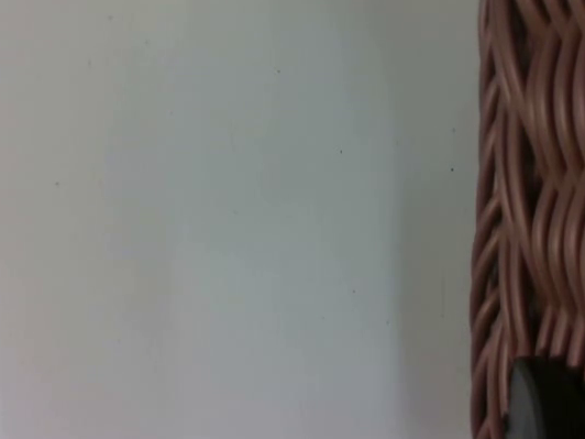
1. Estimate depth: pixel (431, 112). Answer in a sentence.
It's about 11.4in away.
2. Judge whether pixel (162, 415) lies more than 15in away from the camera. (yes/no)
No.
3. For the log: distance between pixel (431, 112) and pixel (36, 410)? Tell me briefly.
Approximately 7.6in.
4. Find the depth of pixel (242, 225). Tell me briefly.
10.2in.
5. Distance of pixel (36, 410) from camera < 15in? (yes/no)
Yes.
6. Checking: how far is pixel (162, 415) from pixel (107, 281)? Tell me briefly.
Roughly 2.1in.
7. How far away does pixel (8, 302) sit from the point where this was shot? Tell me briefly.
Close to 9.0in.
